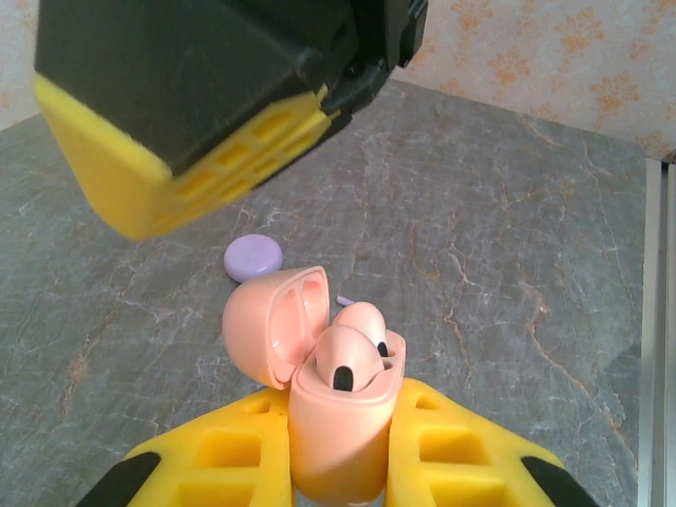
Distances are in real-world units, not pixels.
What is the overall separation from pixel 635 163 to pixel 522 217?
0.661 feet

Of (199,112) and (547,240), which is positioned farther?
(547,240)

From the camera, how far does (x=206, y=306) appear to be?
33.4cm

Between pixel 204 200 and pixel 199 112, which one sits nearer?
pixel 199 112

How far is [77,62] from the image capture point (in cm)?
8.0

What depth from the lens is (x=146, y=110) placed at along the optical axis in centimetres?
8.0

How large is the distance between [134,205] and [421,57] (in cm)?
65.4

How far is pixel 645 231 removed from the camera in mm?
416

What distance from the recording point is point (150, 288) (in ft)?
1.130

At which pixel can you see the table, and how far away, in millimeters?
(507, 242), 396 millimeters

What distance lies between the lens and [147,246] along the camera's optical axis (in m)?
0.377

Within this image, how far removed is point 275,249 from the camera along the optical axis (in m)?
0.352

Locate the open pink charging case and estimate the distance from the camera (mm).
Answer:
[336,428], 70 mm

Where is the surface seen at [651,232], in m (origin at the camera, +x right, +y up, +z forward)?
(0.324, 0.022, 0.419)

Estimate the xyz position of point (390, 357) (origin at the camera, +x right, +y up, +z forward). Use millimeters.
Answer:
(12, -22, 90)

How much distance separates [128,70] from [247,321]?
53 millimetres

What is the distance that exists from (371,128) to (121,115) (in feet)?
1.570

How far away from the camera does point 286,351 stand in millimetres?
84

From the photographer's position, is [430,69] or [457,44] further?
[430,69]
